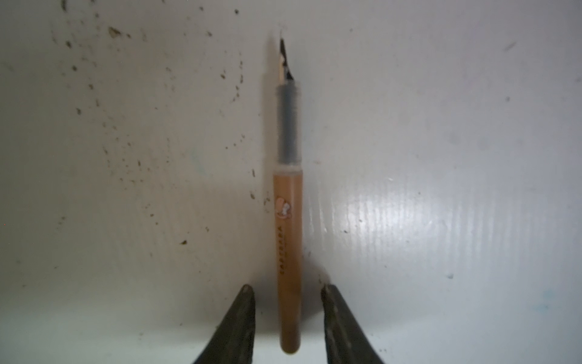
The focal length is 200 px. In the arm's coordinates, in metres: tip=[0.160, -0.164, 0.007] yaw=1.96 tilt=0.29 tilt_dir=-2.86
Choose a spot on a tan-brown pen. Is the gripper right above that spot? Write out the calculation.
Tan-brown pen: at (288, 236)
Spot straight below the gripper: (289, 298)
Gap right in the picture ≈ -0.001 m
Gap up in the picture ≈ 0.032 m
Picture right, in the arm's axes = (cos(yaw), sin(yaw)) = (cos(1.96), sin(1.96)) = (-0.379, 0.925)
Picture up, in the arm's axes = (-sin(yaw), cos(yaw)) = (-0.925, -0.379)
Move = gap right × picture right + gap up × picture up = -0.001 × (-0.379, 0.925) + 0.032 × (-0.925, -0.379) = (-0.029, -0.013) m
Target = tip + move = (0.160, -0.164) + (-0.029, -0.013) = (0.131, -0.177) m
Distance to move = √((-0.029)² + (-0.013)²) = 0.032 m
Lined up (within 0.02 m)? 0.032 ≥ 0.02, so no
